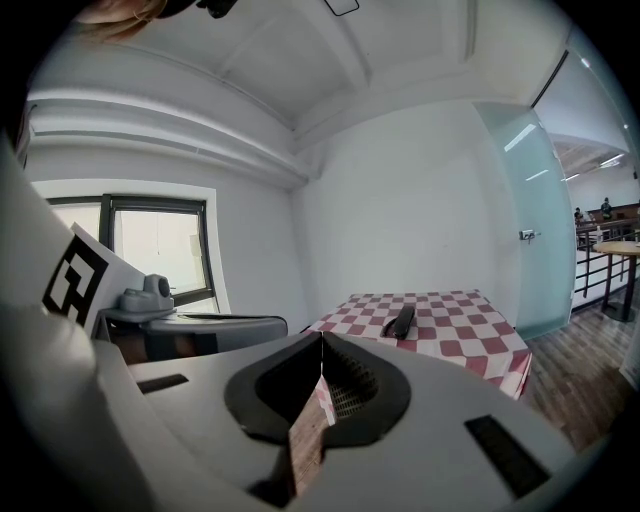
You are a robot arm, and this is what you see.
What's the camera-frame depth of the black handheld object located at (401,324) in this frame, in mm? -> About 469 millimeters.
